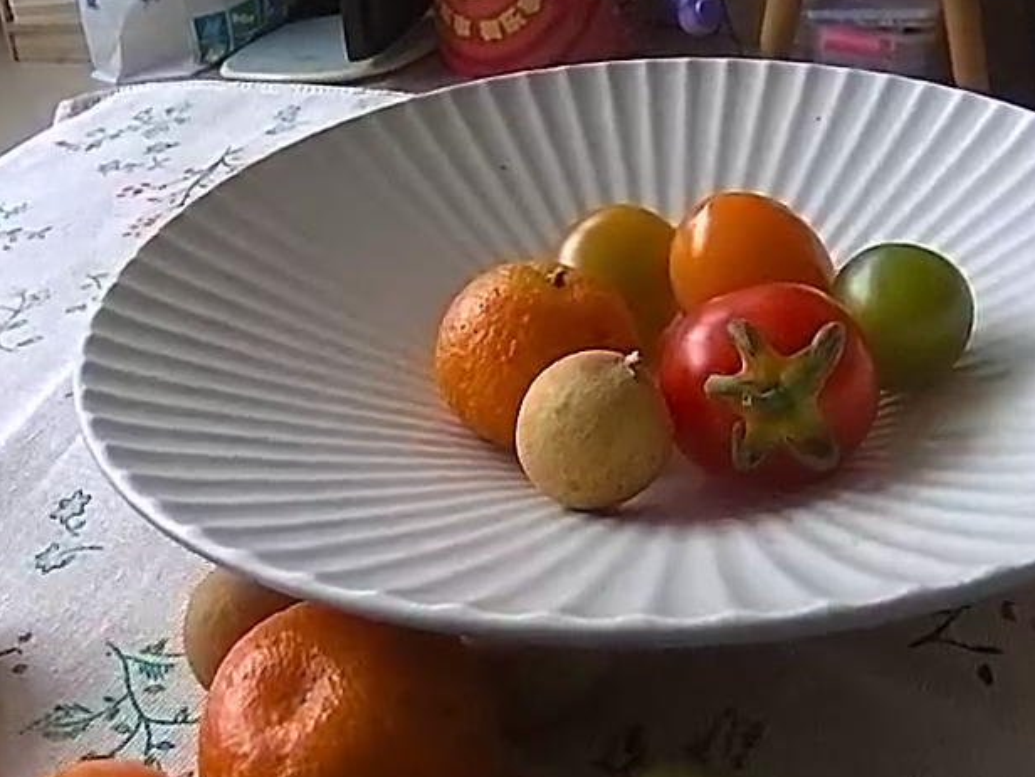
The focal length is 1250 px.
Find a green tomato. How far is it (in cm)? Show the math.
Pixel: (911, 300)
Edges: (878, 246), (944, 373)
Apparent span = √((944 − 878)² + (373 − 246)²) = 143 px
Physical span ≈ 2.5 cm
Depth = focal length × physical span / apparent span = 1250 × 2.5 / 143 = 21.9 cm
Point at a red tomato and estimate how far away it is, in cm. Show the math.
Pixel: (772, 384)
Edges: (672, 418), (869, 352)
Apparent span = √((869 − 672)² + (418 − 352)²) = 208 px
Physical span ≈ 3.3 cm
Depth = focal length × physical span / apparent span = 1250 × 3.3 / 208 = 19.8 cm
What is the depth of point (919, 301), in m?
0.210
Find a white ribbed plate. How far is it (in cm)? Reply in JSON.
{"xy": [257, 407], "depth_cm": 19.9}
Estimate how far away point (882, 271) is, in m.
0.213
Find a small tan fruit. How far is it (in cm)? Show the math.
Pixel: (593, 438)
Edges: (541, 374), (641, 492)
Apparent span = √((641 − 541)² + (492 − 374)²) = 155 px
Physical span ≈ 2.4 cm
Depth = focal length × physical span / apparent span = 1250 × 2.4 / 155 = 19.4 cm
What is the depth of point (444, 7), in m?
1.274
